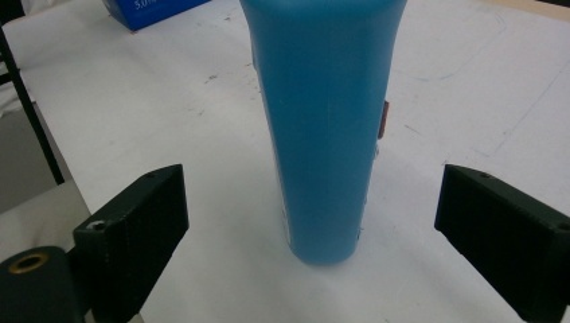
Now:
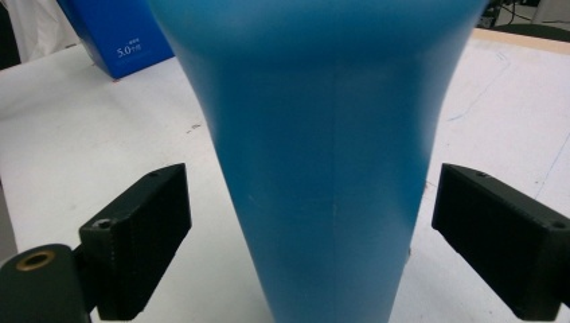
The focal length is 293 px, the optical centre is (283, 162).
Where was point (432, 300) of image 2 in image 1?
[403, 217]
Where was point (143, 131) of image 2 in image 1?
[164, 80]
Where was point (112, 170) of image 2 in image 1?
[140, 113]
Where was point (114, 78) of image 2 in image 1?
[132, 30]
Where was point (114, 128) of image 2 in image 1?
[138, 77]
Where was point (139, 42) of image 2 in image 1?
out of view
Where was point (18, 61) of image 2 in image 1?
[20, 9]
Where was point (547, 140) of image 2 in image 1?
[523, 99]
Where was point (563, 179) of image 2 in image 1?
[527, 131]
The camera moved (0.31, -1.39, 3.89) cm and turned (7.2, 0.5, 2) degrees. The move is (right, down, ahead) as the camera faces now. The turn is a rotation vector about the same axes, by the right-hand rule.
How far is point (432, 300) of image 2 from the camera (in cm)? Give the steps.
Same point in image 1: (403, 217)
Lens distortion: small
Corrected for the turn = (403, 217) rotated by (-7.2, -0.5, -2) degrees = (406, 252)
Parallax in y = 252 - 300 = -48 px
Pixels from centre = 252 - 162 = 90 px
Depth = (focal length * move down - pixels from centre * move ahead) / parallax = (293 * (-1.39) - 90 * 3.89) / (-48) = (-407.27 - 350.1) / (-48) = -757.37 / (-48) = 15.8 cm
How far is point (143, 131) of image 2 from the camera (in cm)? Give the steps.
Same point in image 1: (164, 80)
Lens distortion: small
Corrected for the turn = (164, 80) rotated by (-7.2, -0.5, -2) degrees = (162, 122)
Parallax in x = 162 - 143 = 19 px
Pixels from centre = 162 - 283 = -121 px
Depth = (focal length * move right - pixels from centre * move ahead) / parallax = (293 * 0.31 - (-121) * 3.89) / 19 = (90.83 - (-470.69)) / 19 = 561.52 / 19 = 29.6 cm
